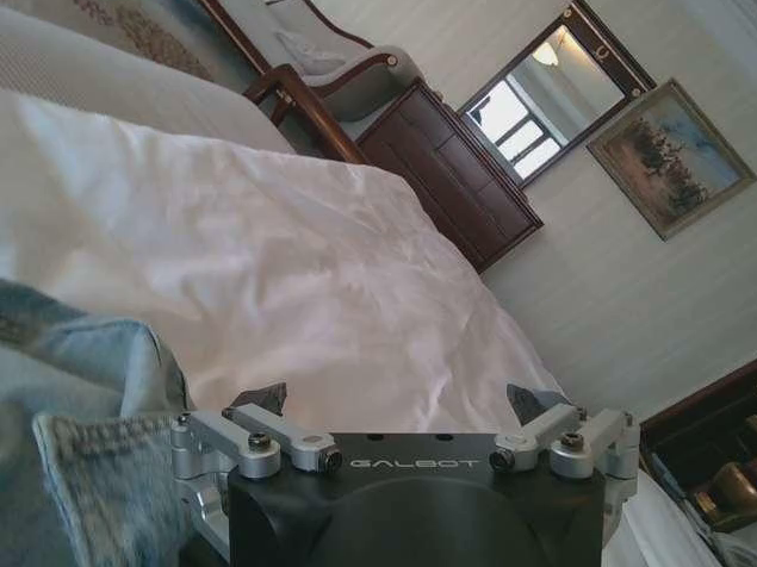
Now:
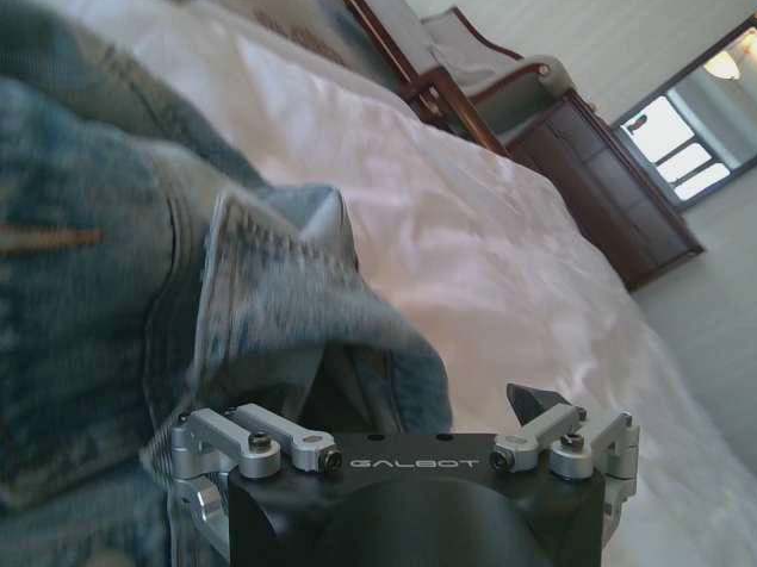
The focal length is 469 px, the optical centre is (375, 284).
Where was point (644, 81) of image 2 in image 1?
[482, 70]
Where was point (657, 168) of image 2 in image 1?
[499, 148]
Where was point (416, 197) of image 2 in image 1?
[259, 249]
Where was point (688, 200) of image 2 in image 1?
[527, 178]
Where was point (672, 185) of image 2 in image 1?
[513, 162]
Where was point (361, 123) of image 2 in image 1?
[190, 176]
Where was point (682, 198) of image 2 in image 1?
[522, 176]
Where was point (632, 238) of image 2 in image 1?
[484, 217]
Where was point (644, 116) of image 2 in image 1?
[488, 97]
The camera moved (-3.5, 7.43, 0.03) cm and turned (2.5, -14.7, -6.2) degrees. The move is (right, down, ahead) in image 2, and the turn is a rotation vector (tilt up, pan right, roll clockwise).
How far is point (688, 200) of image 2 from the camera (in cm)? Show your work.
Match in image 1: (527, 178)
Lens distortion: small
With the camera's turn undone = (527, 178) rotated by (-2.5, 14.7, 6.2) degrees = (685, 213)
Disparity in y = 213 - 200 = 13 px
Pixels from centre = 213 - 284 = -71 px
Depth = (focal length * move down - pixels from centre * move ahead) / disparity = (469 * 7.43 - (-71) * 0.03) / 13 = (3484.67 - (-2.13)) / 13 = 3486.8 / 13 = 268.2 cm
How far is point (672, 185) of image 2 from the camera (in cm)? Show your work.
Match in image 1: (513, 162)
Lens distortion: small
With the camera's turn undone = (513, 162) rotated by (-2.5, 14.7, 6.2) degrees = (669, 194)
Disparity in y = 194 - 185 = 9 px, too small to triangulate
Depth: about 272.7 cm
